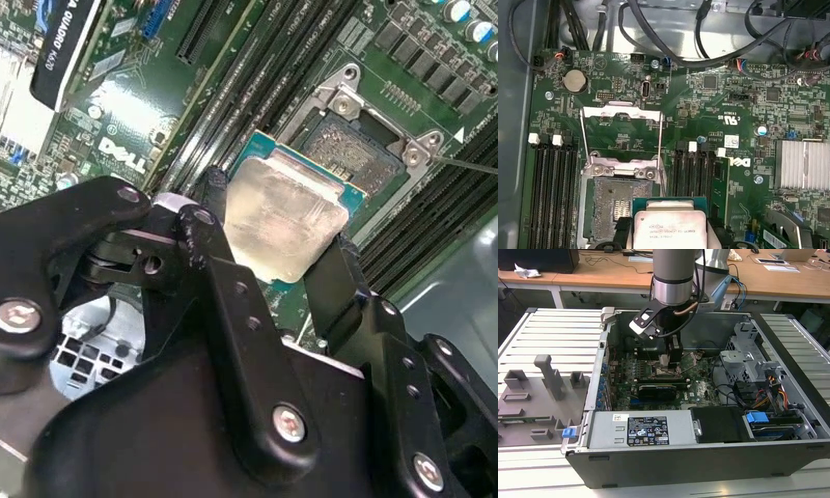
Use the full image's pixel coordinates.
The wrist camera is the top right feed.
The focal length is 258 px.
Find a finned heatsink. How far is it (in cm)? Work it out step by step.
Location: (803, 163)
Opposite edges: (802, 189), (804, 140)
Size in the image = sqrt((804 - 802)^2 + (189 - 140)^2) = 49 px
Physical size: about 4.2 cm
Depth = focal length * physical size / size in the image = 258 * 4.2 / 49 = 22.1 cm
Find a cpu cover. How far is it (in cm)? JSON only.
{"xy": [622, 111], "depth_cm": 23.0}
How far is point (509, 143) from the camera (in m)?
0.209
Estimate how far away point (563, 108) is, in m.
0.234
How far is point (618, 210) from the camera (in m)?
0.222
